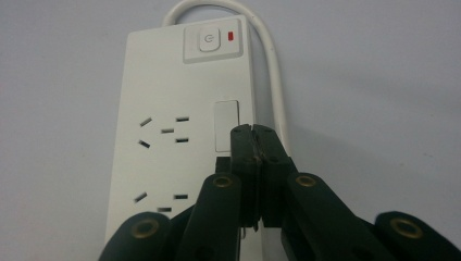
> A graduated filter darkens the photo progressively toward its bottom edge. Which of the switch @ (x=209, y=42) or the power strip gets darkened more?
the power strip
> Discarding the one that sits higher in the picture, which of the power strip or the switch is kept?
the power strip
